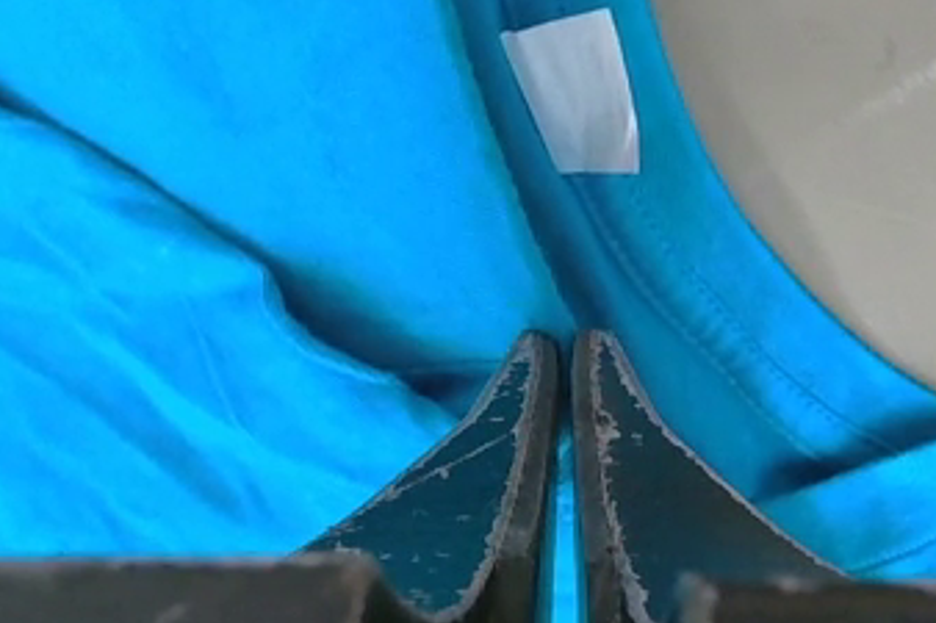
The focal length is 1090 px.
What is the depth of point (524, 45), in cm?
17.3
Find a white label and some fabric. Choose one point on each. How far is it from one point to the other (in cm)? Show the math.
White label: pixel (569, 65), depth ≈ 17.3 cm
Fabric: pixel (228, 17), depth ≈ 16.8 cm
Offset in the image plane ≈ 5.3 cm
Depth offset = 17.3 - 16.8 = 0.5 cm
Distance = sqrt(offset in the image plane^2 + depth offset^2) = sqrt(5.3^2 + 0.5^2) = 5.3 cm
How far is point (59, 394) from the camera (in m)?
0.20
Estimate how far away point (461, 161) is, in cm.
16.9
